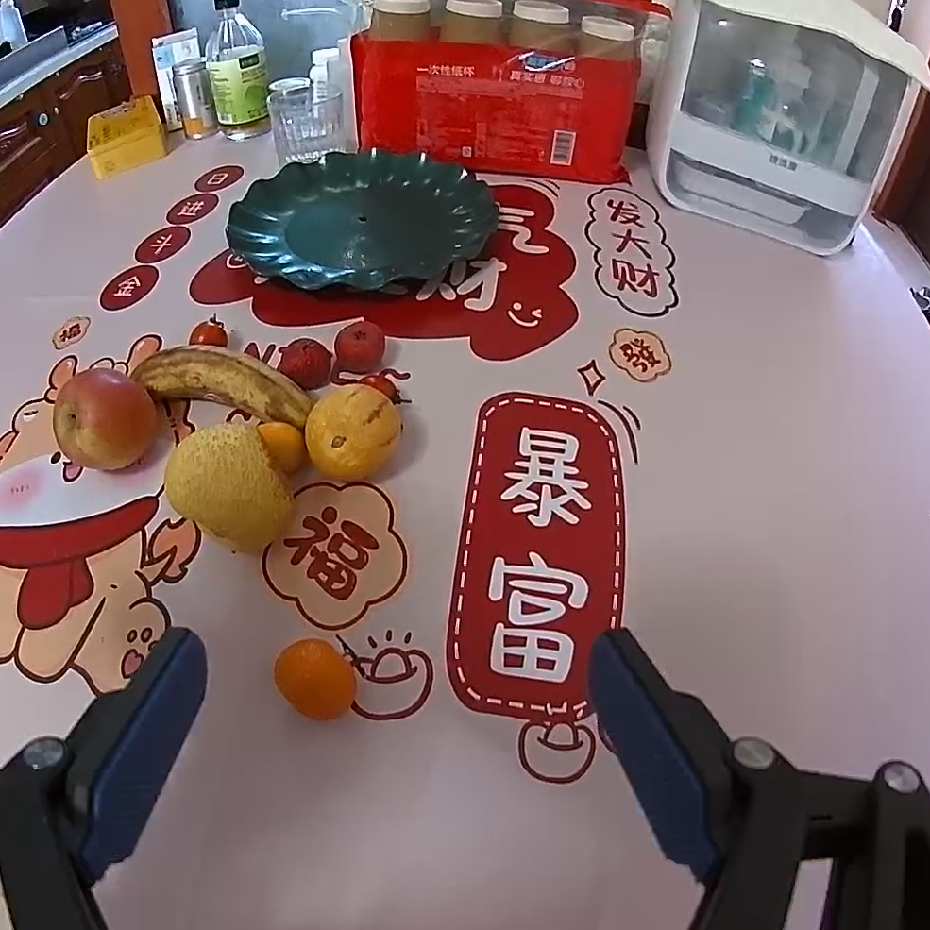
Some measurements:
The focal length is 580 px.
If you rotated this photo by 180 degrees, would the small orange seen at column 312, row 679 be the higher of the two, compared with the yellow pear? Return JSON.
Answer: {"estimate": "yes"}
After applying np.flipud to the image, which would appear higher, the red apple or the small orange seen at column 312, row 679? Return JSON.
Answer: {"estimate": "the small orange"}
Which side of the frame, left or right, would you cut away to lose the red apple while keeping the yellow-orange fruit seen at column 353, row 431? Return JSON.
Answer: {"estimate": "left"}
Would choosing the small orange seen at column 312, row 679 be an error if the request was for whichever of the small orange seen at column 312, row 679 and the red apple is further left in the image? Return JSON.
Answer: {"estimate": "yes"}
If the yellow pear slid sideways at a constant speed, which way, right or left, would get it out of the photo sooner? Return JSON.
Answer: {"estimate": "left"}
